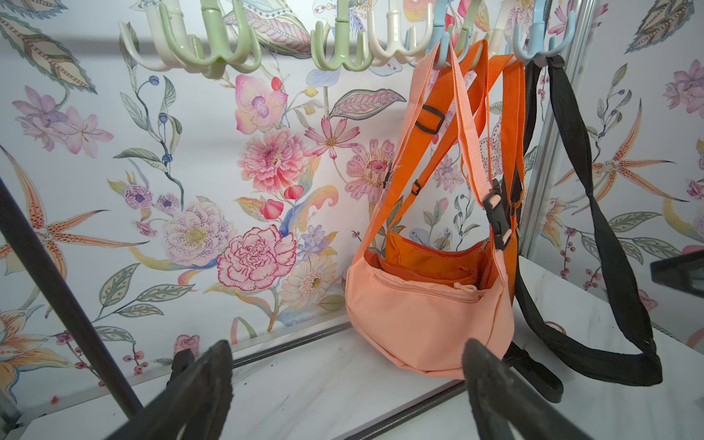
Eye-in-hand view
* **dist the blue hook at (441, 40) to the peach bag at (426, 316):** 36.3 cm
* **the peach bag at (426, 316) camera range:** 40.0 cm
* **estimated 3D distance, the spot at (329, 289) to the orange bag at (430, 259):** 23.8 cm
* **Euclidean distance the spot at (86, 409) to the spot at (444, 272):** 66.4 cm
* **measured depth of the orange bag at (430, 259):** 52.5 cm
